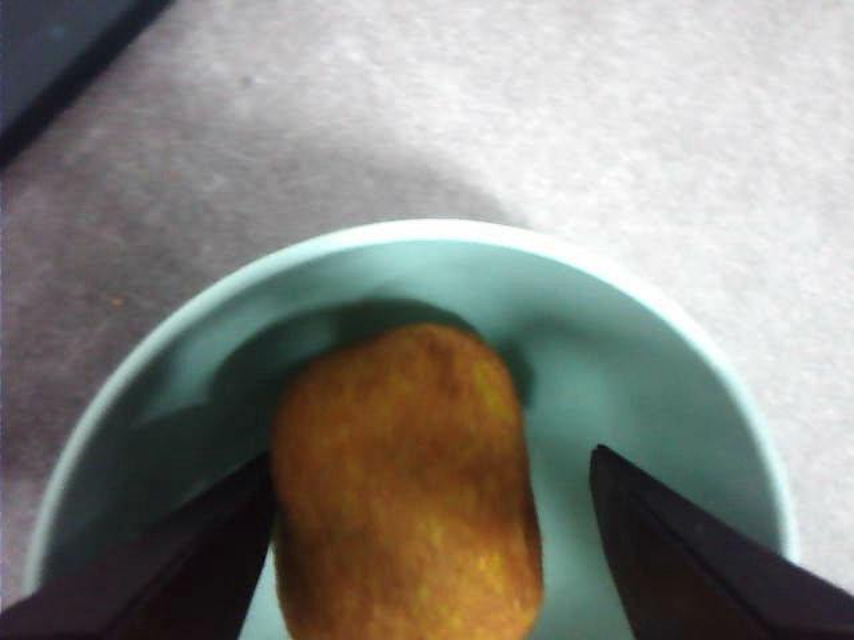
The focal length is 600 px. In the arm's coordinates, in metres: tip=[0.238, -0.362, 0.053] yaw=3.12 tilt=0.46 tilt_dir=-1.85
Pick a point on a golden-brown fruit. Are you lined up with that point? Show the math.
Golden-brown fruit: pixel (407, 534)
Going straight down, the gripper lands at: (442, 466)
Error right in the picture ≈ -0.009 m
Error up in the picture ≈ -0.008 m
Picture right, in the arm's axes = (cos(yaw), sin(yaw)) = (cos(3.12), sin(3.12)) = (-1.000, 0.022)
Picture up, in the arm's axes = (-sin(yaw), cos(yaw)) = (-0.022, -1.000)
Move = error right · picture right + error up · picture up = -0.009 · (-1.000, 0.022) + (-0.008) · (-0.022, -1.000) = (0.009, 0.008) m
Target = tip + move = (0.238, -0.362) + (0.009, 0.008) = (0.247, -0.354) m
Length of the move = √(0.009² + 0.008²) = 0.012 m
Lined up (within 0.02 m)? 0.012 < 0.02, so yes
